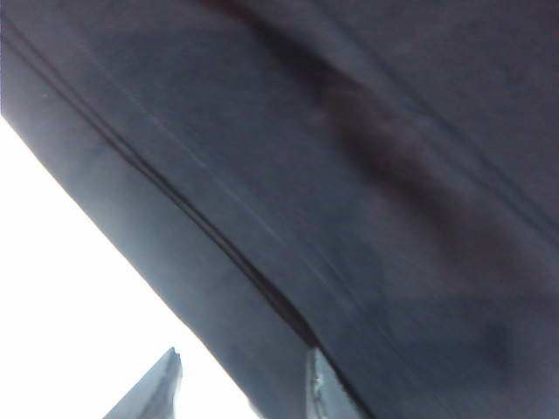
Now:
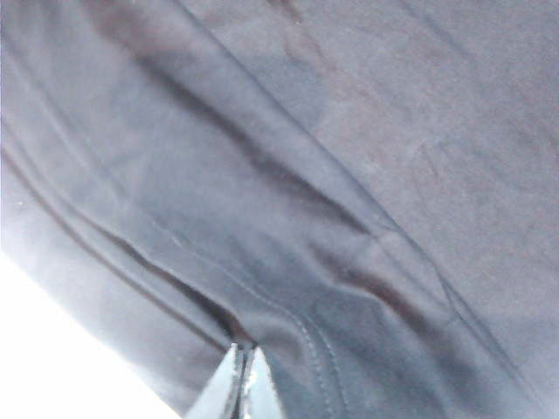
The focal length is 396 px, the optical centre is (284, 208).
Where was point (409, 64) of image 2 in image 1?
out of view
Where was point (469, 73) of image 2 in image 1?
out of view
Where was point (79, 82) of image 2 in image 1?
out of view
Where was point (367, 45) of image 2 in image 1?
out of view
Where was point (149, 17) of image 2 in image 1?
out of view
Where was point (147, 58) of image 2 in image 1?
out of view
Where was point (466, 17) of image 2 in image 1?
out of view
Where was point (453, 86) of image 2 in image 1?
out of view
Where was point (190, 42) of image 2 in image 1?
out of view
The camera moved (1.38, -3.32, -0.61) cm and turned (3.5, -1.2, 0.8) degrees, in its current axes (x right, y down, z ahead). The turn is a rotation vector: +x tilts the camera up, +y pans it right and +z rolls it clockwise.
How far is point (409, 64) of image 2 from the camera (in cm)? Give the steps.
Same point in image 1: out of view, so can't triangulate
Depth by eye ≈ 16.3 cm
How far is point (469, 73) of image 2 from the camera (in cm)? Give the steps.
Same point in image 1: out of view, so can't triangulate
Depth by eye ≈ 16.1 cm
